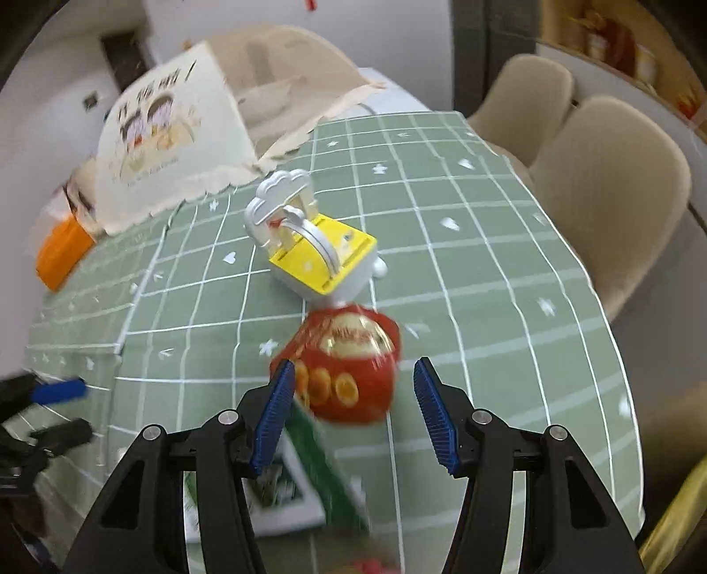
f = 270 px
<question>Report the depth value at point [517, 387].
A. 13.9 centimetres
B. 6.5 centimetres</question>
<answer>A.</answer>
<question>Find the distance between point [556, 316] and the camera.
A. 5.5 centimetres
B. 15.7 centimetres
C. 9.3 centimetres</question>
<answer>B.</answer>
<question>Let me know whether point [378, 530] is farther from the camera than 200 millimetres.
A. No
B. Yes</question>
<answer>A.</answer>
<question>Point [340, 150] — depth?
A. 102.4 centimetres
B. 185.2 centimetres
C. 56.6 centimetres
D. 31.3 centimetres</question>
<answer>D.</answer>
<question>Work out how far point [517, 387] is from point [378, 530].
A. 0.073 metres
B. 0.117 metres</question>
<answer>B.</answer>
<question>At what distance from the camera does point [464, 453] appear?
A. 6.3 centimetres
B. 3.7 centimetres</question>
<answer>A.</answer>
